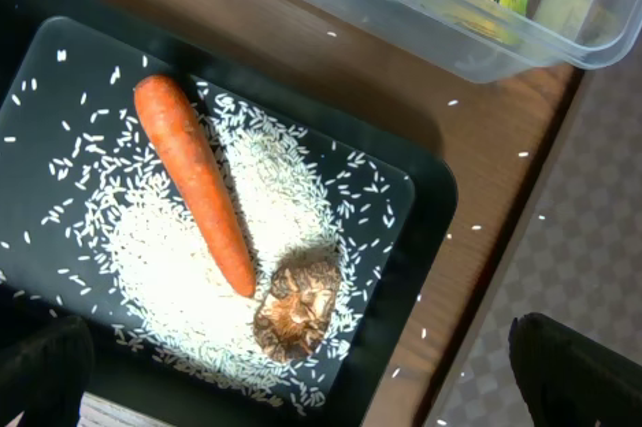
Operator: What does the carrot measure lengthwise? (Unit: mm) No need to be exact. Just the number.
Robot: 129
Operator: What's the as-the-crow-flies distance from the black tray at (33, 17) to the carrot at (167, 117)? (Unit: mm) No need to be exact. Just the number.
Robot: 101
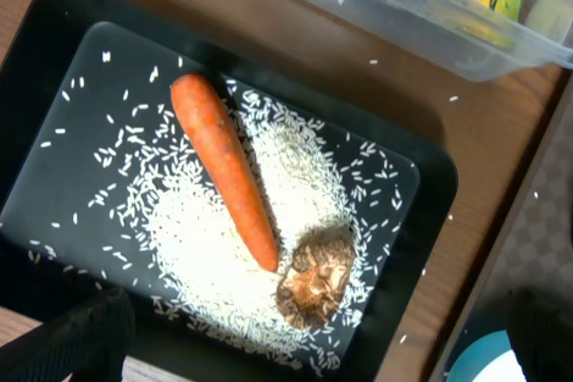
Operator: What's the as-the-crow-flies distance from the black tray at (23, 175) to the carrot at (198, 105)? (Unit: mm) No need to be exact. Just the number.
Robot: 128
